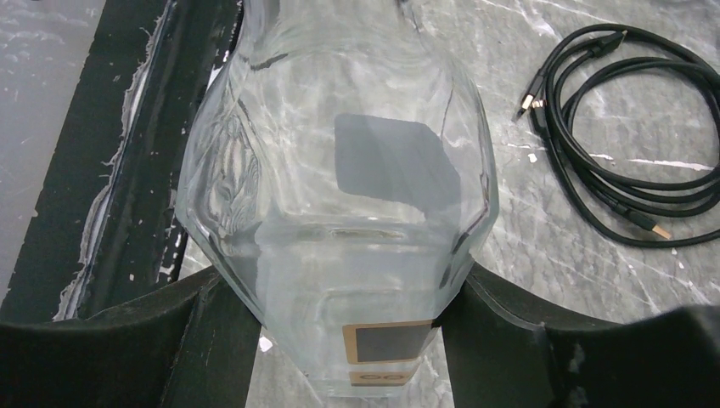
The spot at x=267, y=221 — depth (millimeters)? Reply in plain English.

The depth of the spot at x=267, y=221 is 69 mm.

Is the spot at x=246, y=353 more remote from the camera than the spot at x=464, y=35? Write 1 for yes and 0 for no.

0

Has the spot at x=138, y=74 got more than 700 mm of space between it and the camera? Write 1 for yes and 0 for no.

0

What is the distance between the spot at x=281, y=129 and the spot at x=246, y=353, measured point to point (millimeters)? Reply in plain English.

The distance separating the spot at x=281, y=129 and the spot at x=246, y=353 is roughly 79 mm.

camera distance: the spot at x=281, y=129 less than the spot at x=705, y=274? Write 1 for yes and 0 for no.

1

The spot at x=225, y=320 — depth (millimeters)? Reply in plain English.

From the lens, the spot at x=225, y=320 is about 99 mm away.

how far away is the spot at x=705, y=274 from the spot at x=464, y=35
(Unit: millimeters) Reply in plain English.

Taking depth into account, the spot at x=464, y=35 and the spot at x=705, y=274 are 260 mm apart.

